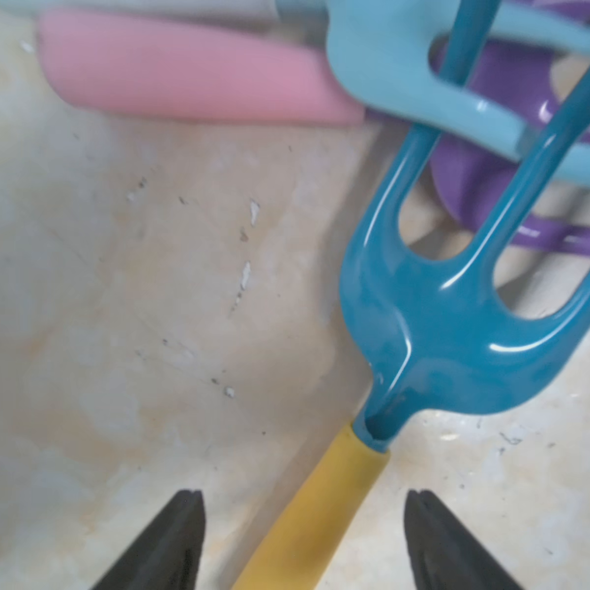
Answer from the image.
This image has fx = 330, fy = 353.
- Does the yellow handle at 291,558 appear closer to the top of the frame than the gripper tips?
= Nope.
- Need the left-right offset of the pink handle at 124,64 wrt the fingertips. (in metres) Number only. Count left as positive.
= +0.048
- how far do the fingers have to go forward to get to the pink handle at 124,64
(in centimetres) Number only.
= 4.9
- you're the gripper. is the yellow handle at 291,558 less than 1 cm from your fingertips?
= Nope.
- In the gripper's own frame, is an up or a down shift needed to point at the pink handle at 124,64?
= up
